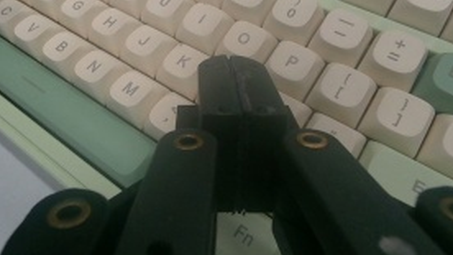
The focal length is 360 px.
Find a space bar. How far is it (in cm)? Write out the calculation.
Pixel: (100, 137)
Opposite edges: (35, 117), (62, 78)
Apparent size = sqrt((62 - 35)^2 + (117 - 78)^2) = 47 px
Actual size ≈ 1.7 cm
Depth = focal length * actual size / apparent size = 360 * 1.7 / 47 = 13.0 cm
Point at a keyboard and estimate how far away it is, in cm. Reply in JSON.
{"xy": [64, 15], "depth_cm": 15.0}
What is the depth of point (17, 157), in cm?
14.9
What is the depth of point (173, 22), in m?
0.14
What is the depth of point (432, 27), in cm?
12.2
